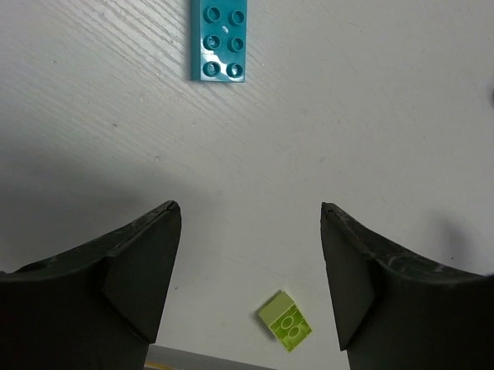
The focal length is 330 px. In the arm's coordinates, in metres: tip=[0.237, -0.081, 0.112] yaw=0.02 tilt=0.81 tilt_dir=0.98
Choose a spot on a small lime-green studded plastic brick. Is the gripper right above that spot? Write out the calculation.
Small lime-green studded plastic brick: pixel (281, 315)
Spot straight below the gripper: (181, 165)
Gap right in the picture ~ 0.076 m
Gap up in the picture ~ -0.143 m
Picture right, in the arm's axes = (cos(yaw), sin(yaw)) = (cos(0.02), sin(0.02)) = (1.000, 0.020)
Picture up, in the arm's axes = (-sin(yaw), cos(yaw)) = (-0.020, 1.000)
Move = gap right * picture right + gap up * picture up = 0.076 * (1.000, 0.020) + (-0.143) * (-0.020, 1.000) = (0.079, -0.141) m
New position = tip + move = (0.237, -0.081) + (0.079, -0.141) = (0.316, -0.222) m
Distance to move = sqrt(0.079**2 + (-0.141)**2) = 0.162 m
Lined up (within 0.02 m)? 0.162 >= 0.02, so no
